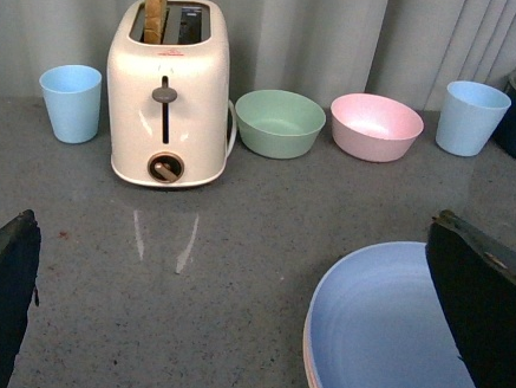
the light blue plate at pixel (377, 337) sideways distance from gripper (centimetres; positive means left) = -14.6
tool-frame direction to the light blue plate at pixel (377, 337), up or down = down
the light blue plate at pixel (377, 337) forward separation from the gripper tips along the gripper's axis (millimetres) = 170
